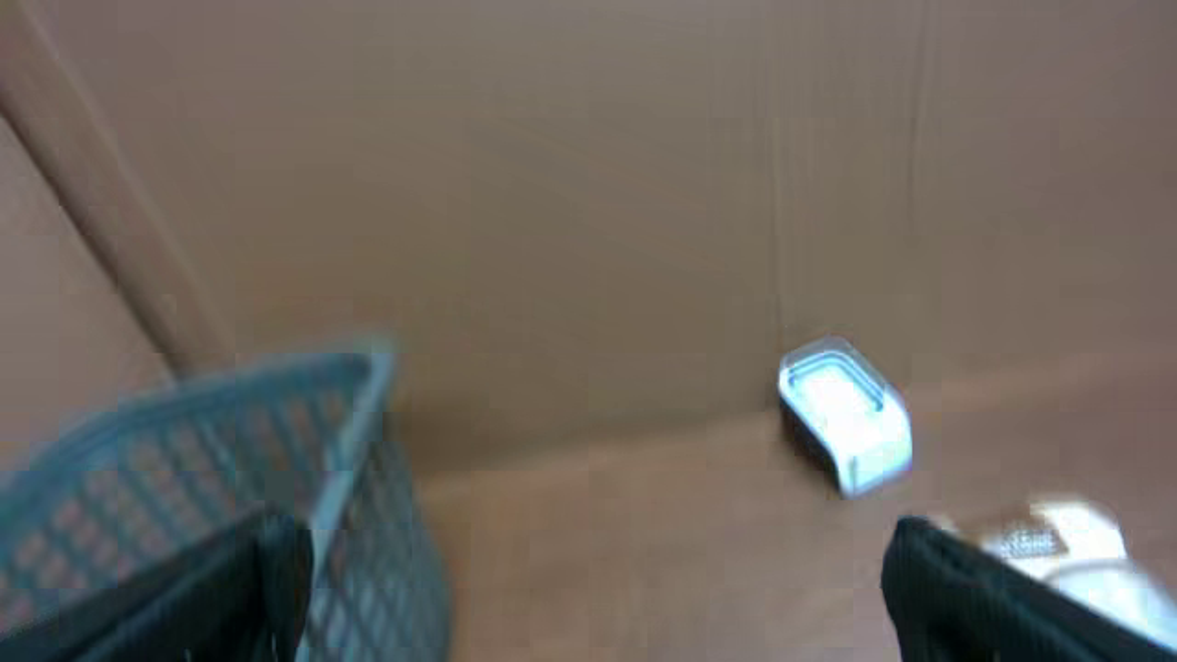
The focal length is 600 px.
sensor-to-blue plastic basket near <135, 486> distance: 570 millimetres.
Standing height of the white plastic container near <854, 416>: 92 millimetres.
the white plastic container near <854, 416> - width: 106 millimetres.
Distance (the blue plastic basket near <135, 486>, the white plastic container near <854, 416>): 710 millimetres.
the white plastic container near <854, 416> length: 174 millimetres.
